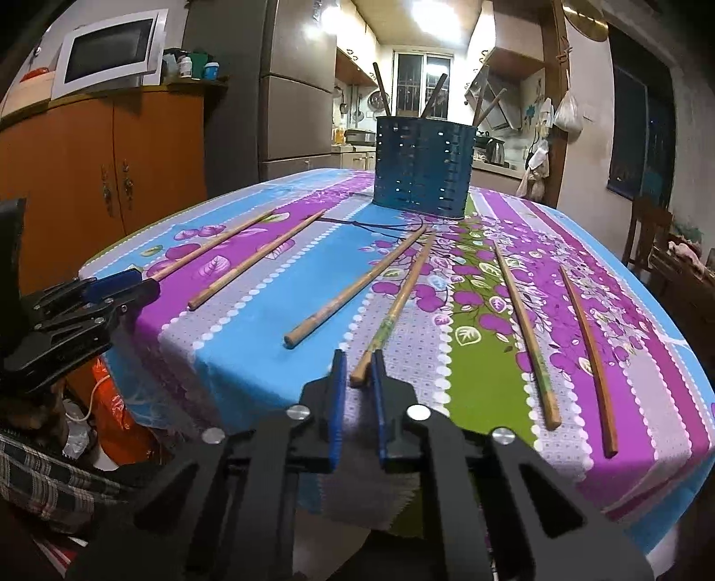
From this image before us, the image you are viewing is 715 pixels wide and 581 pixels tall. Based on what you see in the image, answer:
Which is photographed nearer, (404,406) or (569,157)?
(404,406)

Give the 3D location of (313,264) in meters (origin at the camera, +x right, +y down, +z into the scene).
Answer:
(-0.039, -0.027, 0.230)

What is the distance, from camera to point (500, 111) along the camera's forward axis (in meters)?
1.794

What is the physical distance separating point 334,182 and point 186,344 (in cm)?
54.2

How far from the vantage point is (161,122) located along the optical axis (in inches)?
23.53

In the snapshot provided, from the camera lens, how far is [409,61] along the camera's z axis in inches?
102.77

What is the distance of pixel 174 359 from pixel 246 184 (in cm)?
101.7

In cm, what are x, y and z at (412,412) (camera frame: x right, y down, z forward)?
(1.6, 3.5, 7.6)

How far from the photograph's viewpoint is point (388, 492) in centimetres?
10.9

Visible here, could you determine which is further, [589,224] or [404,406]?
[589,224]

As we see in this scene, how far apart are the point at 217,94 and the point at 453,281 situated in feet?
3.966

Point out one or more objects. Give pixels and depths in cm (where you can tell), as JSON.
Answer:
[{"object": "flowered tablecloth", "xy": [250, 339], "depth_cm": 14.8}, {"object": "blue perforated holder", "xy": [422, 170], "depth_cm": 35.0}, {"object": "orange bag", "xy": [116, 410]}, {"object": "green-patterned chopstick", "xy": [397, 304], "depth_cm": 17.9}]

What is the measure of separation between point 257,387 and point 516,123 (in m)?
2.600

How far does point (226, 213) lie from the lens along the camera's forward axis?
0.367 m

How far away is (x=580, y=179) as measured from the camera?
1.097m

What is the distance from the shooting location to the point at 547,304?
192 millimetres

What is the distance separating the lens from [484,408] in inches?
4.43

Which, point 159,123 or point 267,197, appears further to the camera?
point 159,123
